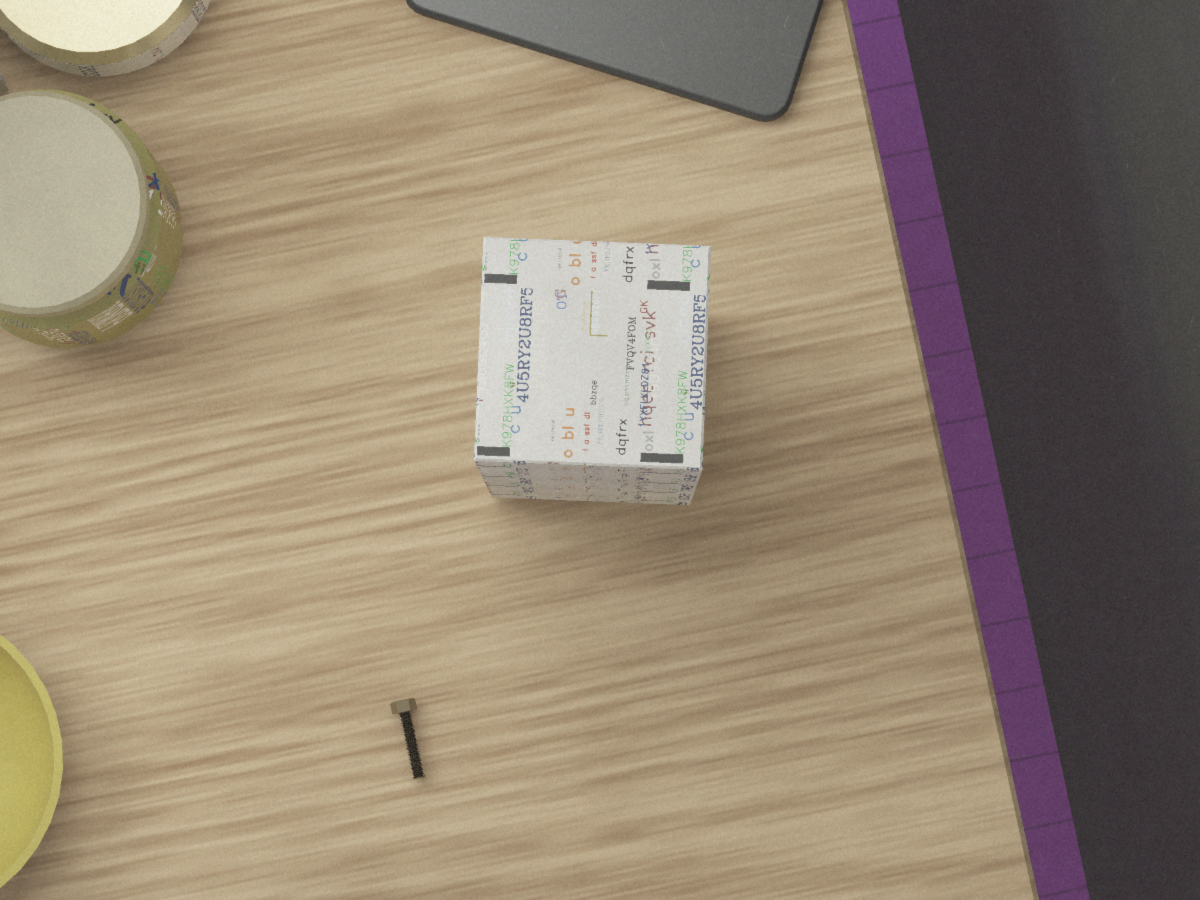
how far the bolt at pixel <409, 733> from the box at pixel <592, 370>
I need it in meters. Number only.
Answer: 0.24
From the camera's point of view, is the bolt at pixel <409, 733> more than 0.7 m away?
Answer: Yes
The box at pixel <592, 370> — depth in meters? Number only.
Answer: 1.33
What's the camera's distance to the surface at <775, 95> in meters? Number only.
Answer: 1.53
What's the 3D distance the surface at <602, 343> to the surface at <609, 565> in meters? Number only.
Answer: 0.21
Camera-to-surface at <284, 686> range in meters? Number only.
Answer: 1.53
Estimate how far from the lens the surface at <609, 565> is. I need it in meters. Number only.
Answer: 1.53
